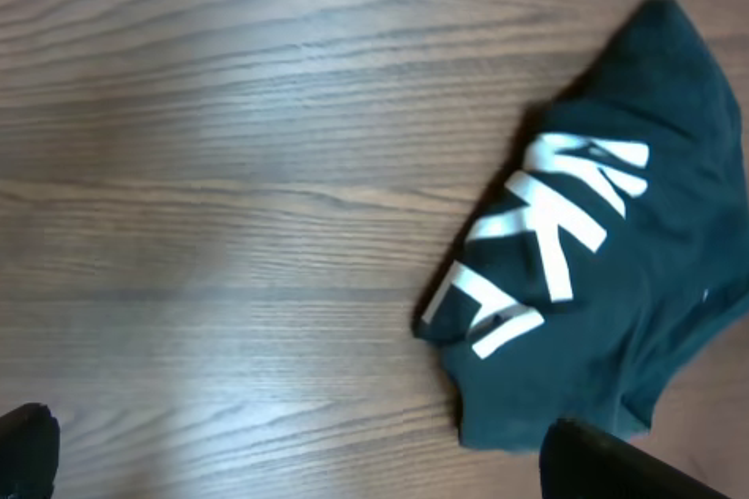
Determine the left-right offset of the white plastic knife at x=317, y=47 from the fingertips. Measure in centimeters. Not in the image.
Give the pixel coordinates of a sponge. Not in this picture.
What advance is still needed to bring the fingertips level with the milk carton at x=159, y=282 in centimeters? No milk carton in this image.
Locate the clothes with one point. x=602, y=250
